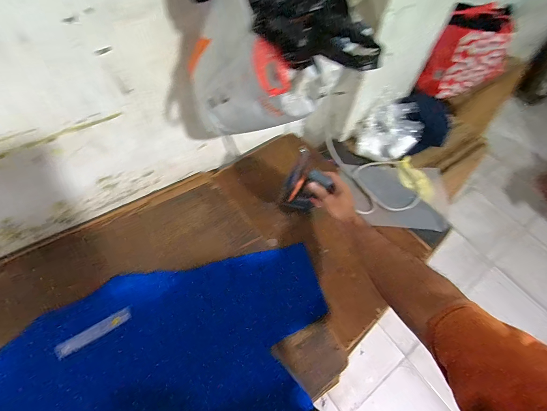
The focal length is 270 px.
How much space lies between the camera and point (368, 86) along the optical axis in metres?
0.785

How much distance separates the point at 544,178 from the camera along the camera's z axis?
1794 mm

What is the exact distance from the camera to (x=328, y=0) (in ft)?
1.173

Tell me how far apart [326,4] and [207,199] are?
1.771ft

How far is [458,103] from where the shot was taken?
1113 millimetres

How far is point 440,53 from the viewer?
992 mm

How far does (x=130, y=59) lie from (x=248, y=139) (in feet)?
1.392

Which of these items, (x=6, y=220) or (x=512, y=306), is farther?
(x=512, y=306)

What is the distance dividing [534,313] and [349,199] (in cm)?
159.3

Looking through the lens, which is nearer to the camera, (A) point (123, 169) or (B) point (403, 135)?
(A) point (123, 169)

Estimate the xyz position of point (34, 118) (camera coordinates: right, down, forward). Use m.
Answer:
(-0.428, -0.157, 0.503)

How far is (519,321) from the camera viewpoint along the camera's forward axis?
149.7 centimetres

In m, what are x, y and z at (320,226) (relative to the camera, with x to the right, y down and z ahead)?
(0.124, 0.053, 0.715)

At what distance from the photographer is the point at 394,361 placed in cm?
121.3

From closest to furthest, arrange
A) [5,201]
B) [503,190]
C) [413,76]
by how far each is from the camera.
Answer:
1. [5,201]
2. [413,76]
3. [503,190]

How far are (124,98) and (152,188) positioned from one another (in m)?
0.291

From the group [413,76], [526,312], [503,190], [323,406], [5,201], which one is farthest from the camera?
[503,190]

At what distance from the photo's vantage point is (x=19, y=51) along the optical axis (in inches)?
17.00

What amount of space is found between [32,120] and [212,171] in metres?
0.419

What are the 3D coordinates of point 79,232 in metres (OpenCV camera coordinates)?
(-0.499, 0.070, 0.716)

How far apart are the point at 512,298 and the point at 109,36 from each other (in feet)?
6.740

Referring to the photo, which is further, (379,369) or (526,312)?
(526,312)

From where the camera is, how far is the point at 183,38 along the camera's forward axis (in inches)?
20.92
